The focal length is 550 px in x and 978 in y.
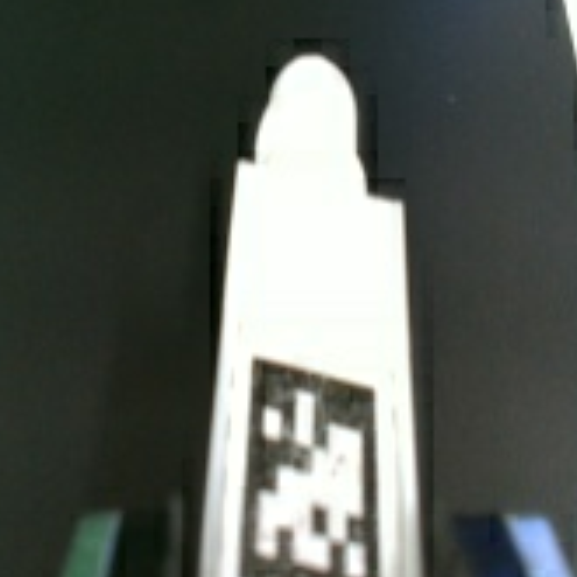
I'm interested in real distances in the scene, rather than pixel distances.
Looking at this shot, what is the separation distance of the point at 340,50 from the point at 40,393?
95mm

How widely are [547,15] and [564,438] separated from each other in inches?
3.47

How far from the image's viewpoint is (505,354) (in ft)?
0.43

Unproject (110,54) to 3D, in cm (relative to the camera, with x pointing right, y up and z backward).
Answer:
(-4.7, 3.5, -14.3)

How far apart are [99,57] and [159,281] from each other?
0.144 ft

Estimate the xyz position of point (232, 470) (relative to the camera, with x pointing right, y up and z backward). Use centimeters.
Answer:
(-0.8, -1.4, -7.8)

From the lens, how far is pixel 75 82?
13.8 cm

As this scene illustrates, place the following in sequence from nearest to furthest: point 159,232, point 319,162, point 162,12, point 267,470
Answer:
point 267,470 < point 319,162 < point 159,232 < point 162,12

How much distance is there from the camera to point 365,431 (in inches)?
3.28

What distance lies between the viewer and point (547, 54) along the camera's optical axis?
17.1 centimetres

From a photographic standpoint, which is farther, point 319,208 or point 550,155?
point 550,155

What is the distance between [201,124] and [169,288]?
30 millimetres

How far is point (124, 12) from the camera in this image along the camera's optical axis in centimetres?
14.9

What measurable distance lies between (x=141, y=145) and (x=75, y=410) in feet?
0.14

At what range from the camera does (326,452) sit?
0.08m

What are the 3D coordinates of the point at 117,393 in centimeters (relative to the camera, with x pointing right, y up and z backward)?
(-3.5, -1.2, -11.2)

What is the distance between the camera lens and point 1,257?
118 mm

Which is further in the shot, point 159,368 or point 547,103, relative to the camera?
point 547,103

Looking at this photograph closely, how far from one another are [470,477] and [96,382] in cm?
7.8

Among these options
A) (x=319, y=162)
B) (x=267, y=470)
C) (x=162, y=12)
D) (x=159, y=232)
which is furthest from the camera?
(x=162, y=12)

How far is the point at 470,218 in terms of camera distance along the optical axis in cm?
14.3

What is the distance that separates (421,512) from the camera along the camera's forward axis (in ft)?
0.37

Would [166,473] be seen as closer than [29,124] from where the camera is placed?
Yes
